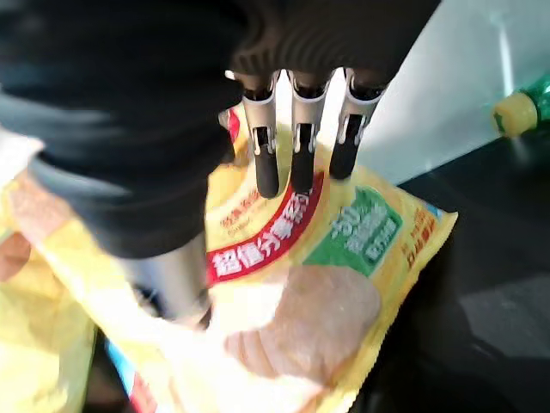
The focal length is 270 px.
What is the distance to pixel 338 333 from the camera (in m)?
0.15

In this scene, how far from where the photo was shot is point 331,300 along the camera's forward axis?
0.14 meters

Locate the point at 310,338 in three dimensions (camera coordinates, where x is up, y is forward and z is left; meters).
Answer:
(-0.064, 0.147, -0.026)

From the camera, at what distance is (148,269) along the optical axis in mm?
73

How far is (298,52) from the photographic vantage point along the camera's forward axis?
7.0 cm

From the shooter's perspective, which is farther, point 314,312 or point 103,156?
point 314,312

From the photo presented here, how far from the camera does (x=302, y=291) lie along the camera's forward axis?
14.5 cm

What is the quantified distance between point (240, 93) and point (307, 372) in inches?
5.74

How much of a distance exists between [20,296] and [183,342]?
0.11 m

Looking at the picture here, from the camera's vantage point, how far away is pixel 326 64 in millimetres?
78

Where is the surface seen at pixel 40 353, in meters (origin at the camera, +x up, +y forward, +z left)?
(-0.082, 0.167, 0.136)

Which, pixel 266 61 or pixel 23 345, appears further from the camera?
pixel 23 345

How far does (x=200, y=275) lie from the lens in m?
0.09

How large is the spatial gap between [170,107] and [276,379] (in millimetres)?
149

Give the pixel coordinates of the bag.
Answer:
(344,259)

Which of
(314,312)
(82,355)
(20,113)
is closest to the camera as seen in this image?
(20,113)

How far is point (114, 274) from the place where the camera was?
0.15 m
